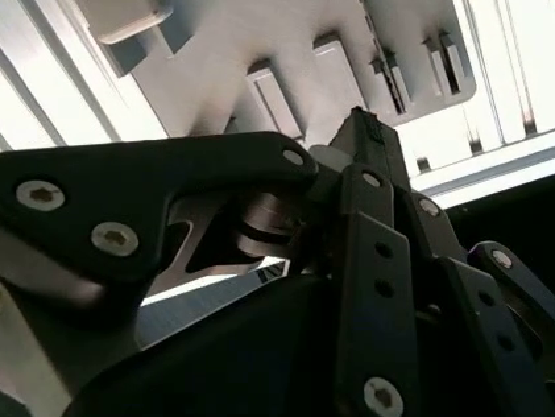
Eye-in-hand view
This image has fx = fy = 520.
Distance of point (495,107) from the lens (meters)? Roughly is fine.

It's 0.34 m away.

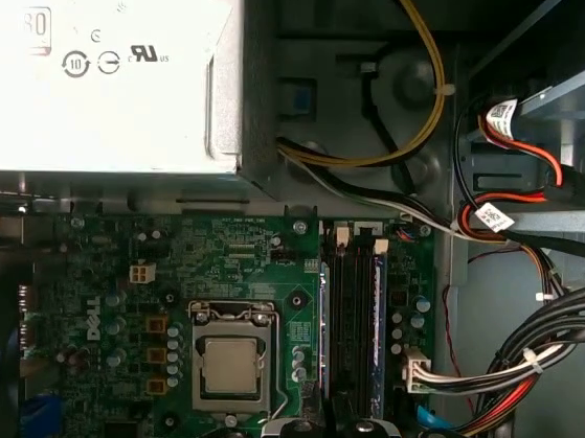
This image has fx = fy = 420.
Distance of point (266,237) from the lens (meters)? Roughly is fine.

It's 0.24 m away.

